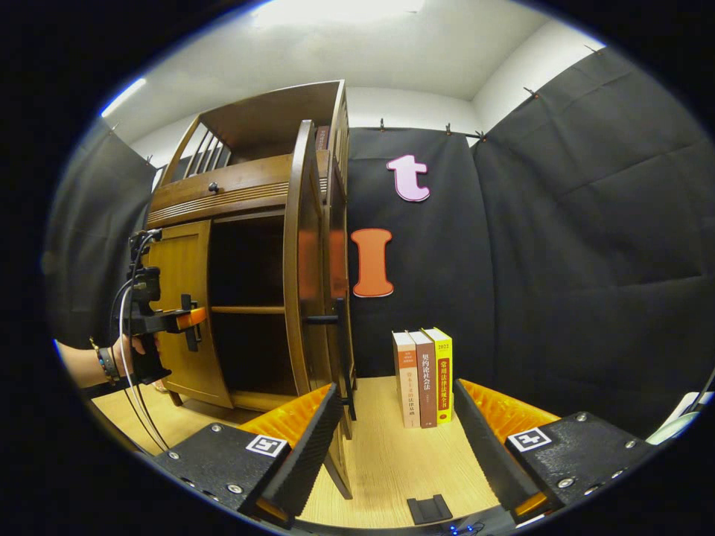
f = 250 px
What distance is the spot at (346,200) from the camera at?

997 mm

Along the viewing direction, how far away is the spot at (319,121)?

799 mm

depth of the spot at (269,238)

846 mm

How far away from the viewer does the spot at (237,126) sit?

757 mm

